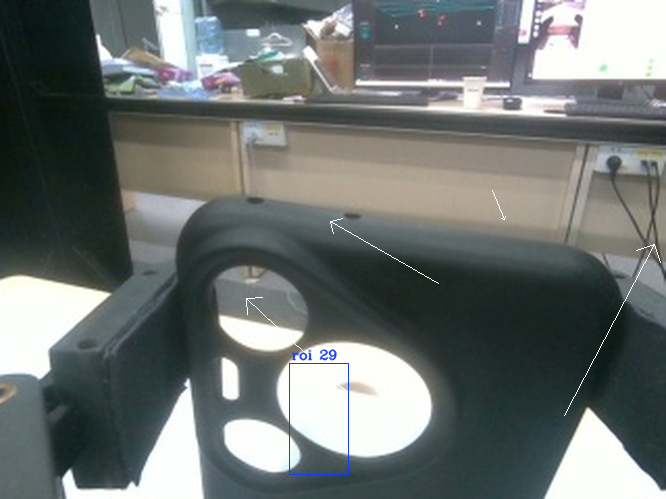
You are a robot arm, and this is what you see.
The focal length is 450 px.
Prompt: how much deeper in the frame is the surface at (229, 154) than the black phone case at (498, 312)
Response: 1.655m.

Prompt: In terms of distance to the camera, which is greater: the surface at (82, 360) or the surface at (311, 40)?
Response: The surface at (311, 40).

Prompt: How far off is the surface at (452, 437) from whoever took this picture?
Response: 0.086m.

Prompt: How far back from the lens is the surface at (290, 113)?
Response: 1.265m.

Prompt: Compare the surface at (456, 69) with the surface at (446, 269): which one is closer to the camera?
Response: The surface at (446, 269).

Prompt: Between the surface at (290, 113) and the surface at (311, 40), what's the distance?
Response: 0.704m.

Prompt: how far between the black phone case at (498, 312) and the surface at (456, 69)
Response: 1.818m.

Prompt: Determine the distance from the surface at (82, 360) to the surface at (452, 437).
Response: 0.066m.

